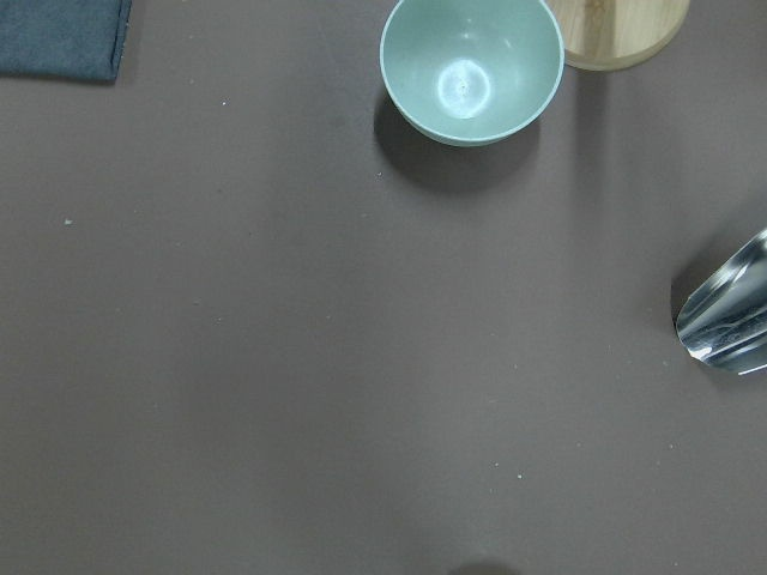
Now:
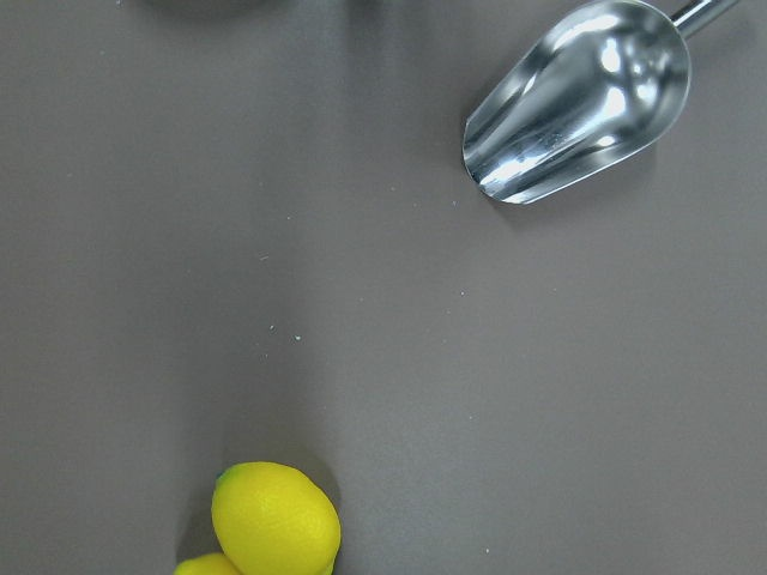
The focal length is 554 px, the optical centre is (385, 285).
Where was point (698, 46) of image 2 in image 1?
out of view
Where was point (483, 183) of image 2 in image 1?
[695, 351]
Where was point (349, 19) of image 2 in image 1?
[574, 199]
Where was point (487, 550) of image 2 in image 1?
out of view
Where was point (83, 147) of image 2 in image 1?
[340, 295]
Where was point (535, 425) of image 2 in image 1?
out of view
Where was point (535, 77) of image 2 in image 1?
[745, 268]
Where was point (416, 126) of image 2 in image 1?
[631, 293]
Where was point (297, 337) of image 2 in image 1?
[519, 475]
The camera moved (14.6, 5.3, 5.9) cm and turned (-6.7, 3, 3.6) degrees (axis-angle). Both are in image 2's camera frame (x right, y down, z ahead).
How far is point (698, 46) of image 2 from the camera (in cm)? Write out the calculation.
Same point in image 1: out of view, so can't triangulate
Depth ~ 38.0 cm
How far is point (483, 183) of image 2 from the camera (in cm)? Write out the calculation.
Same point in image 1: (695, 351)
Lens distortion: small
Corrected for the turn = (695, 351) rotated by (6.7, -3, -3.6) degrees = (658, 267)
Parallax in x = 658 - 483 = 175 px
Pixels from centre = 658 - 385 = 273 px
Depth = (focal length * move right - pixels from centre * move ahead) / parallax = (554 * 14.6 - 273 * 5.9) / 175 = (8088.4 - 1610.7) / 175 = 6477.7 / 175 = 37.0 cm
